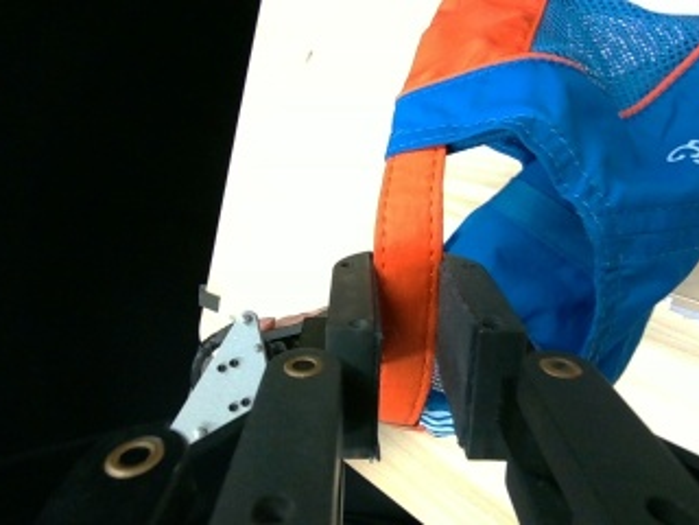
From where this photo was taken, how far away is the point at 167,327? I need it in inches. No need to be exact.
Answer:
It's 55in away.
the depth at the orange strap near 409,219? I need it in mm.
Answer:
Somewhere near 109mm.
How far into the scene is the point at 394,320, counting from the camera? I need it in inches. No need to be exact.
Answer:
Approximately 4in.
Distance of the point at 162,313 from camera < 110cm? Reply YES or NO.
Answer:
NO
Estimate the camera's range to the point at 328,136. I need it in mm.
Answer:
Somewhere near 484mm.
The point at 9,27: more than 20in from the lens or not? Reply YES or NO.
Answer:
YES
